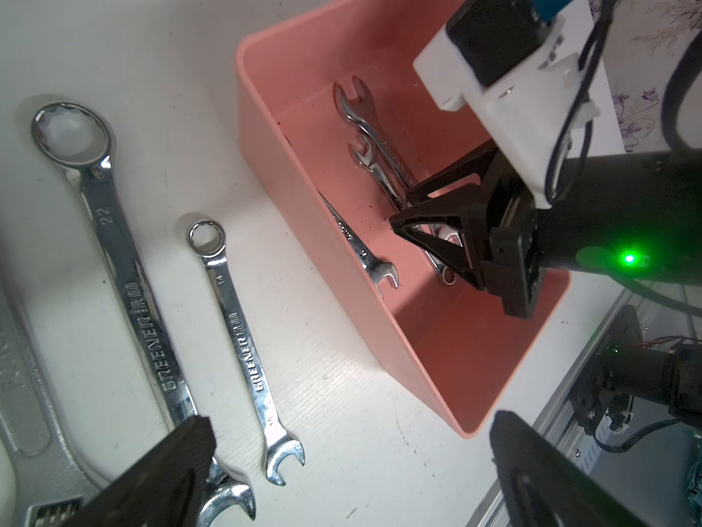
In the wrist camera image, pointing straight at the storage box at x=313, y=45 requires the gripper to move up.
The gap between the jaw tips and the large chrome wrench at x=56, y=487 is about 169 millimeters.
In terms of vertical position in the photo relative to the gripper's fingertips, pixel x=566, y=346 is further up.
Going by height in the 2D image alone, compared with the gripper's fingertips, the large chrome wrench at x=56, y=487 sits lower.
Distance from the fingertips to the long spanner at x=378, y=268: 154 millimeters.
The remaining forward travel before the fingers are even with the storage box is 135 millimeters.
